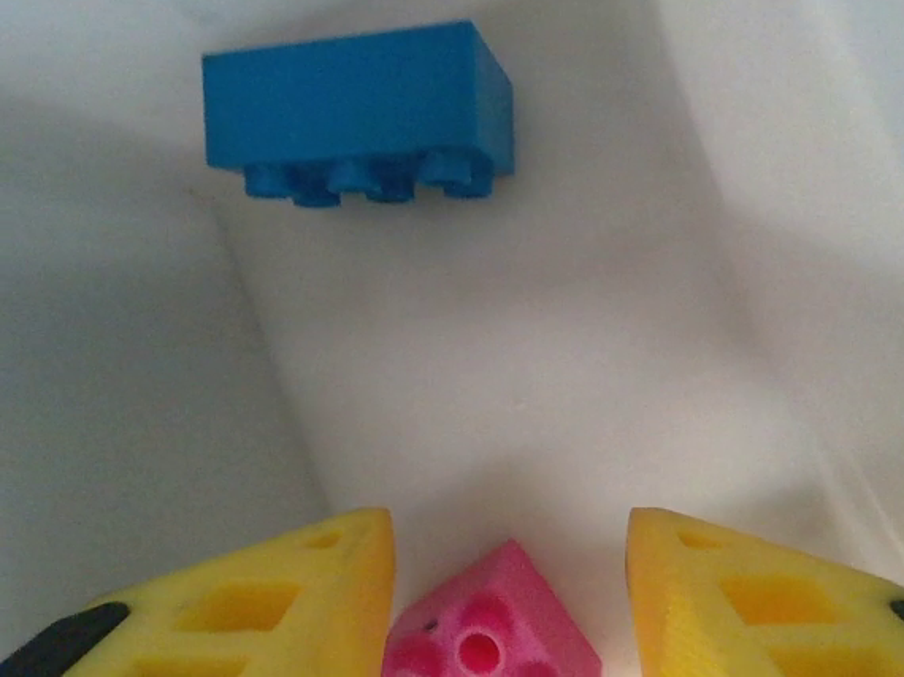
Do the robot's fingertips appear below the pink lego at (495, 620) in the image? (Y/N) N.
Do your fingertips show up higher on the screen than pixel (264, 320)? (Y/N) N.
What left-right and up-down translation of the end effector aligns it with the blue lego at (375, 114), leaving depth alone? Left by 0.8in and up by 2.2in.
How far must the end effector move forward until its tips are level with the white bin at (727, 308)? 1.5in.
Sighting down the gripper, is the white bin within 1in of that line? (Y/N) N.
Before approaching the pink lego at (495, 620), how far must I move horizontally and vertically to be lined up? Left by 0.1in and down by 1.0in.
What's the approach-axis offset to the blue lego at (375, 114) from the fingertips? 1.2in.
